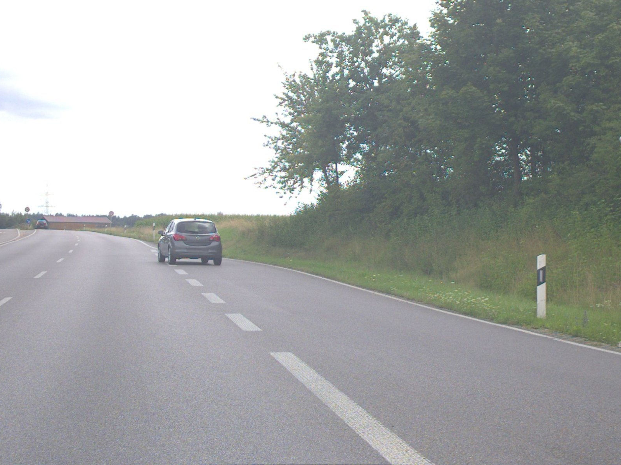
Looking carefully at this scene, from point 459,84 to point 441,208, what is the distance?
21.2ft

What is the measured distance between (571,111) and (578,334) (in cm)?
2072

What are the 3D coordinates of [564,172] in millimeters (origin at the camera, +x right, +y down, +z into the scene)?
(7900, -1857, 41404)

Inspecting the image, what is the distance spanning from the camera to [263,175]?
201ft

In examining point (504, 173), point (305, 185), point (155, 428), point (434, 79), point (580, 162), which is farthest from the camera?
point (305, 185)

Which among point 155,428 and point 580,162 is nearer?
point 155,428

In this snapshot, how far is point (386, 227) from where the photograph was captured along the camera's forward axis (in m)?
48.1

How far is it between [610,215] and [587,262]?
575 centimetres

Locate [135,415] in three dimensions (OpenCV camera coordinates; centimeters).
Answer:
(-136, 141, 1031)

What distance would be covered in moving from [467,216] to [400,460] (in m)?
36.2

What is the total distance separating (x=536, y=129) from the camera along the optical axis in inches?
1604

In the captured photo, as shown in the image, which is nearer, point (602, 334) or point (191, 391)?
point (191, 391)

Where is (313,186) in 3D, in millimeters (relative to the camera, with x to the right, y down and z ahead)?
(151, -2150, 61822)

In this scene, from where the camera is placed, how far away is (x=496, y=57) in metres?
42.2

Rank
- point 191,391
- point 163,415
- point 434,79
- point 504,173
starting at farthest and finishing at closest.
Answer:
point 504,173 → point 434,79 → point 191,391 → point 163,415

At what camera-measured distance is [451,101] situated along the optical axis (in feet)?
137

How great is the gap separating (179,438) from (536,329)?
10831mm

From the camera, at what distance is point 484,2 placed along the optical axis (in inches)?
1649

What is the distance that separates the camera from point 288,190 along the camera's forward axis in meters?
60.4

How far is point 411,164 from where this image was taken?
5028 centimetres

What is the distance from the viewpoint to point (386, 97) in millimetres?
51637

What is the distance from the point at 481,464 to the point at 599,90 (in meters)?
32.3

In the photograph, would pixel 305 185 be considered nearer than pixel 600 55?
No
